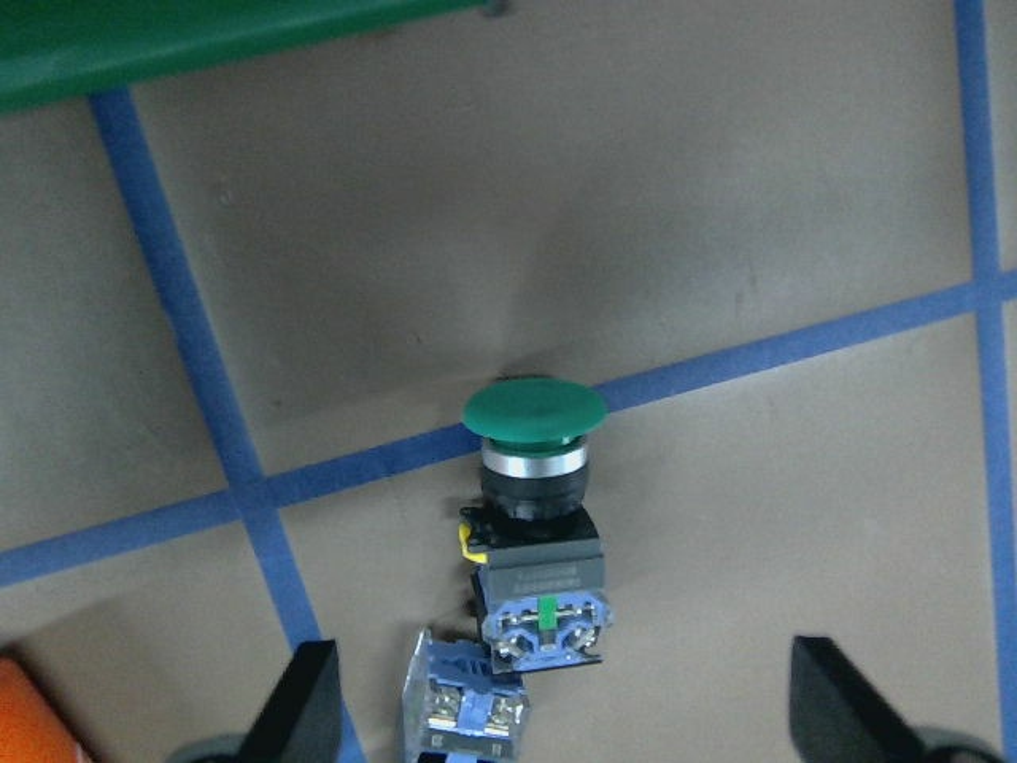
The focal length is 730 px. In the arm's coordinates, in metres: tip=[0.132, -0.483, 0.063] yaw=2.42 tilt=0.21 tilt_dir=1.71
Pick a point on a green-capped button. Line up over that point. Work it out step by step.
Green-capped button: pixel (542, 414)
Spot straight below the gripper: (534, 563)
Error right in the picture ≈ 0.002 m
Error up in the picture ≈ 0.043 m
Picture right, in the arm's axes = (cos(yaw), sin(yaw)) = (cos(2.42), sin(2.42)) = (-0.751, 0.661)
Picture up, in the arm's axes = (-sin(yaw), cos(yaw)) = (-0.661, -0.751)
Move = error right · picture right + error up · picture up = 0.002 · (-0.751, 0.661) + 0.043 · (-0.661, -0.751) = (-0.030, -0.031) m
New position = tip + move = (0.132, -0.483) + (-0.030, -0.031) = (0.102, -0.514) m
Length of the move = √((-0.030)² + (-0.031)²) = 0.043 m
Lined up already (within 0.02 m)? 0.043 ≥ 0.02, so no
